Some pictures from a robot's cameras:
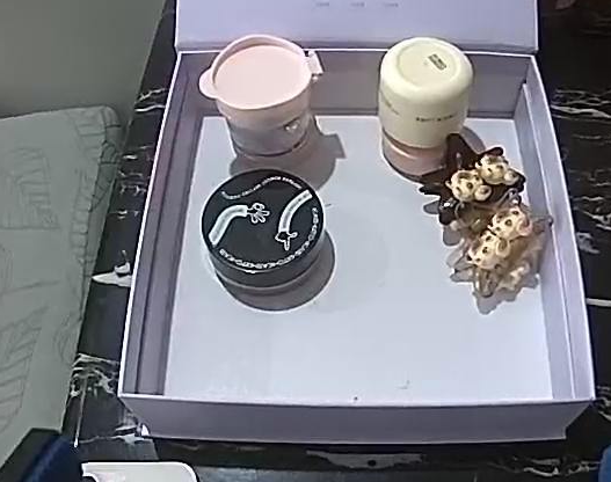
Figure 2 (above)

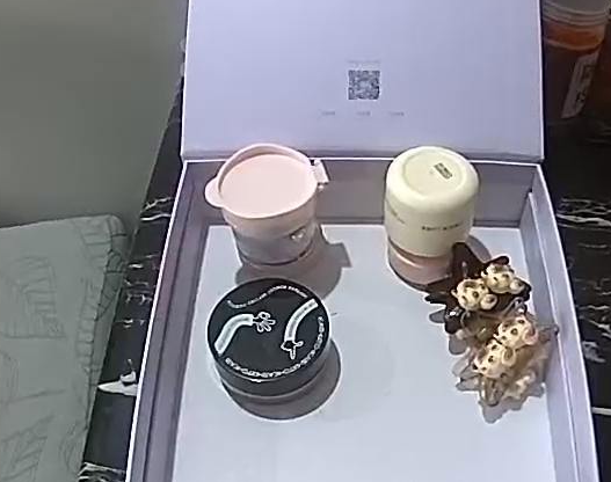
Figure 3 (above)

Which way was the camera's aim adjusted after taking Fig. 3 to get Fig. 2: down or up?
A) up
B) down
B)
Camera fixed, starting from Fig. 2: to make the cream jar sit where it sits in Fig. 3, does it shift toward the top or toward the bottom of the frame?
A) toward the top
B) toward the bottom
B)
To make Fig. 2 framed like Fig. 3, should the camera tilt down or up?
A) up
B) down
A)
